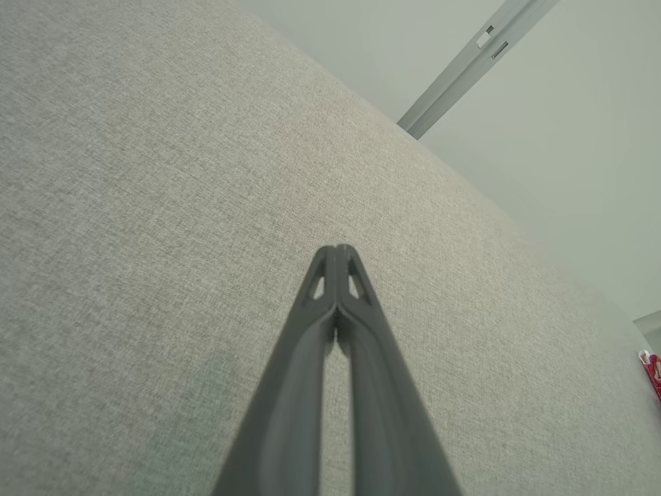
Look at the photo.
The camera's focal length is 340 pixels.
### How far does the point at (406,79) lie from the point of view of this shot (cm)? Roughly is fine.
about 67 cm

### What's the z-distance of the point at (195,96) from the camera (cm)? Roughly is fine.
about 21 cm

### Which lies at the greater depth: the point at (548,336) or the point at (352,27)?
the point at (352,27)

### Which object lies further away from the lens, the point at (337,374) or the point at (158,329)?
the point at (337,374)

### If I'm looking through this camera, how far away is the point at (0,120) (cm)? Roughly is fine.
about 14 cm

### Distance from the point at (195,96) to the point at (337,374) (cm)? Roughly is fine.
about 19 cm

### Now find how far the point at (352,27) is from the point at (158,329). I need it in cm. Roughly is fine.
about 67 cm

